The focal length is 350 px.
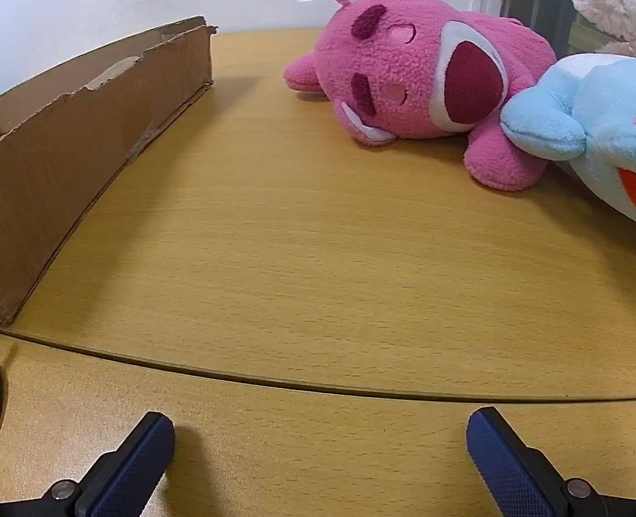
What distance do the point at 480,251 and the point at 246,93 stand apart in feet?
0.883

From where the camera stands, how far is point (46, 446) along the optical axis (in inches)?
3.72

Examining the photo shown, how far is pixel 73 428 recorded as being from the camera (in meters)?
0.101

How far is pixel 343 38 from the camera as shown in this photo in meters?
0.204

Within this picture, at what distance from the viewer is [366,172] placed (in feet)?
0.667

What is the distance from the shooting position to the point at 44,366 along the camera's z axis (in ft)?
0.392

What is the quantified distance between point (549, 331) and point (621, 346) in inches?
1.85

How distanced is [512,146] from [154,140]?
0.265 metres

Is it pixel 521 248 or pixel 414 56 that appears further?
pixel 414 56

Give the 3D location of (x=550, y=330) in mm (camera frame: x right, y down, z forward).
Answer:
(100, 27, 126)

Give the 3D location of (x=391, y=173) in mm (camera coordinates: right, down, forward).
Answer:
(43, -51, 202)

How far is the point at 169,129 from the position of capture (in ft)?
0.889

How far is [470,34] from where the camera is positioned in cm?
19.4

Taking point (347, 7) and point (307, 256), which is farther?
point (347, 7)

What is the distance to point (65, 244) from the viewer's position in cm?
17.6

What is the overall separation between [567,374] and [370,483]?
0.092m

